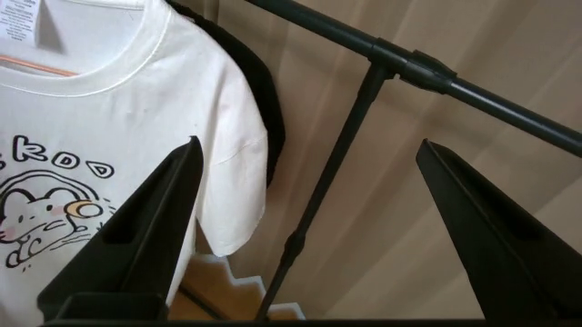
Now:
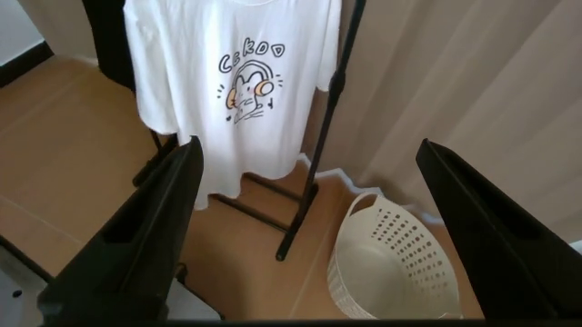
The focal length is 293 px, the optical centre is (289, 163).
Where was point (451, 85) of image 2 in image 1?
[423, 255]
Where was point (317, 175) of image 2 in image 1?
[270, 308]
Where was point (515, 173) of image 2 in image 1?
out of view
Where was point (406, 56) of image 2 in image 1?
[377, 214]
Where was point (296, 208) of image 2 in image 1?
out of view
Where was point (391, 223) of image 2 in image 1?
out of view
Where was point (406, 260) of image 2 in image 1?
out of view
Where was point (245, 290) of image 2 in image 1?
out of view
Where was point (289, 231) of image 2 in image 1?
out of view
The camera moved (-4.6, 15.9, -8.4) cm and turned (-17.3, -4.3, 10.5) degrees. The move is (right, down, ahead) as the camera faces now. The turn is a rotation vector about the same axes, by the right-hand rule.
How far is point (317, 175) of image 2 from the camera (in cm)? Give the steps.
In image 1: (270, 308)
Lens distortion: small
Corrected for the turn = (270, 308) rotated by (17.3, 4.3, -10.5) degrees = (309, 209)
Shift in y = 209 - 175 = 34 px
Pixels from centre = 209 - 163 = 46 px
Depth = (focal length * move down - pixels from centre * move ahead) / shift = (293 * 15.9 - 46 * (-8.4)) / 34 = (4658.7 - (-386.4)) / 34 = 5045.1 / 34 = 148.4 cm
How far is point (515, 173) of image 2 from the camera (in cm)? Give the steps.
In image 1: out of view, so can't triangulate
Depth by eye: about 95.4 cm
